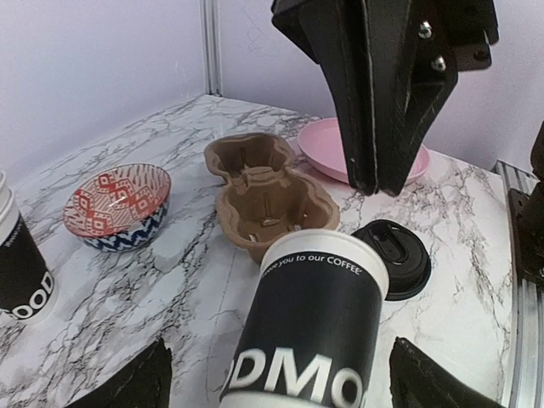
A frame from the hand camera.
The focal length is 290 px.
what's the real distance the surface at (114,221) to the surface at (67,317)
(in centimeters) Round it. 12 cm
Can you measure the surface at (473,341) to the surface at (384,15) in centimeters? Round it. 24 cm
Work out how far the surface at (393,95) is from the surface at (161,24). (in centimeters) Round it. 67 cm
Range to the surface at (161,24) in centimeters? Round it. 53 cm
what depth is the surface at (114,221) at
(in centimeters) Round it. 29 cm
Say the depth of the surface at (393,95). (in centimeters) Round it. 8 cm
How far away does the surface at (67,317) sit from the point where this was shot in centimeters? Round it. 20 cm
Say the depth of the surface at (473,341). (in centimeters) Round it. 19 cm
